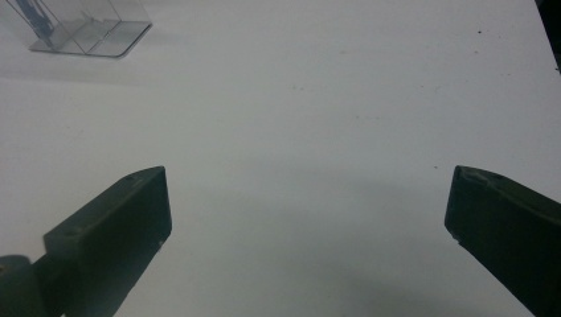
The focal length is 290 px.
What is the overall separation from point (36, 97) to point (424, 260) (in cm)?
32.4

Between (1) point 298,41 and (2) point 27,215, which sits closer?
(2) point 27,215

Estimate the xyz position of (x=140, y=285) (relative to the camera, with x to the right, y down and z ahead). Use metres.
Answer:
(-0.070, 0.064, 0.145)

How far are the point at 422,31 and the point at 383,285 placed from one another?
0.20 meters

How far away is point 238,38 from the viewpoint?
10.09 inches

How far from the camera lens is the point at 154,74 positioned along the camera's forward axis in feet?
0.81

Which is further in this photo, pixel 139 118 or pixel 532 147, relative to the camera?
pixel 139 118

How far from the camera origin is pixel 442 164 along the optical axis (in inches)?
6.26

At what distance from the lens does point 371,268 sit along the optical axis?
13.4 cm

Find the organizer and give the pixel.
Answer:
(93,23)

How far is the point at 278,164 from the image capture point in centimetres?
17.5

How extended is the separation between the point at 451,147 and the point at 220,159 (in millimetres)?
138

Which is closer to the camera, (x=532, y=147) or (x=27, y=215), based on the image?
(x=532, y=147)

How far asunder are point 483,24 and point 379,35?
7.8cm

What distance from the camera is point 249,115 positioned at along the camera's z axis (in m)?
0.20

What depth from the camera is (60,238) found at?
0.178 feet

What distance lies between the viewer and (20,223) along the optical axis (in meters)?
0.18

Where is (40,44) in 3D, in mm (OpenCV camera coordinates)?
(-240, -115, 286)
